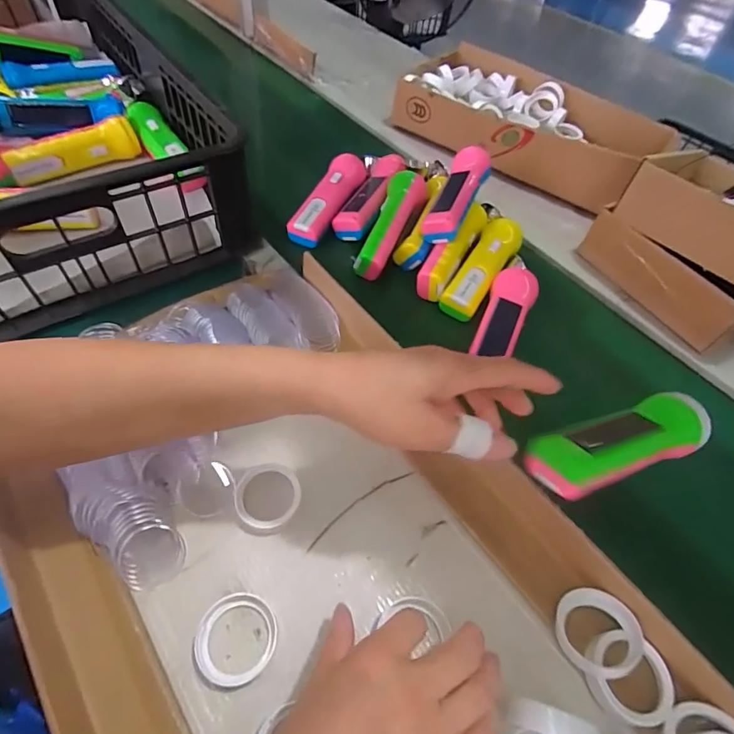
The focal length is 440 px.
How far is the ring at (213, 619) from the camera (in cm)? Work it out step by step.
Endpoints: (236, 592), (236, 689)
Physical span ≈ 6.8 cm
Apparent span = 689 − 592 = 97 px
Depth = focal length × physical span / apparent span = 440 × 6.8 / 97 = 30.8 cm
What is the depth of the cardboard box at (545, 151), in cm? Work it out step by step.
Endpoints: (405, 74), (635, 173)
Physical span ≈ 41.9 cm
Apparent span = √((635 − 405)² + (173 − 74)²) = 250 px
Depth = focal length × physical span / apparent span = 440 × 41.9 / 250 = 73.7 cm
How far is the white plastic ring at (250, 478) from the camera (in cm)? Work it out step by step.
Endpoints: (233, 498), (301, 498)
Physical span ≈ 5.6 cm
Apparent span = 301 − 233 = 68 px
Depth = focal length × physical span / apparent span = 440 × 5.6 / 68 = 36.2 cm
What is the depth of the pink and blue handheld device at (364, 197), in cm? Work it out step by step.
Endpoints: (400, 156), (340, 239)
Physical span ≈ 14.2 cm
Apparent span = √((400 − 340)² + (239 − 156)²) = 102 px
Depth = focal length × physical span / apparent span = 440 × 14.2 / 102 = 61.3 cm
